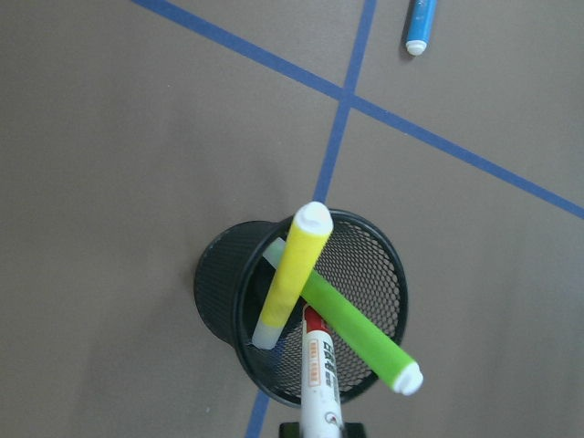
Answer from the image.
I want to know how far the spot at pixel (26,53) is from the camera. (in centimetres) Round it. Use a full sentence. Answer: The distance from the camera to the spot at pixel (26,53) is 23 centimetres.
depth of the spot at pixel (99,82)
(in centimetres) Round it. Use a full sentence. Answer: The spot at pixel (99,82) lies at roughly 24 centimetres from the camera.
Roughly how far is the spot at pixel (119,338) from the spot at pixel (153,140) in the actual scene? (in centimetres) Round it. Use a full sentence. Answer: Measured point to point, the spot at pixel (119,338) and the spot at pixel (153,140) are 12 centimetres apart.
